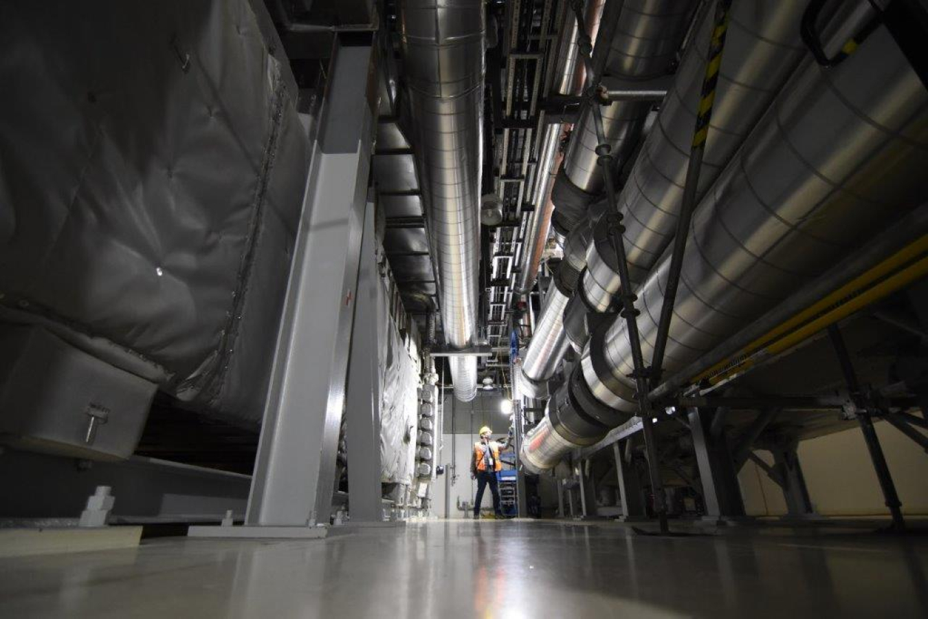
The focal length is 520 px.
Question: what depth is the black support strut near (x=869, y=429) at
A: 2.77 metres B: 5.42 metres C: 1.42 metres
Answer: A: 2.77 metres

